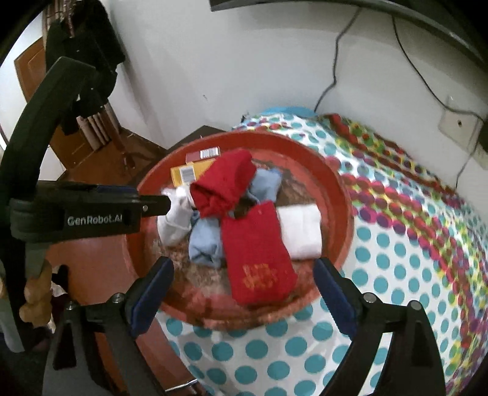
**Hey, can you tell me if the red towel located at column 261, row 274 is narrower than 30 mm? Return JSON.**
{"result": false}

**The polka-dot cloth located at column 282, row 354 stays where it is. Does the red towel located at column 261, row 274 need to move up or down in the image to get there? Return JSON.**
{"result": "down"}

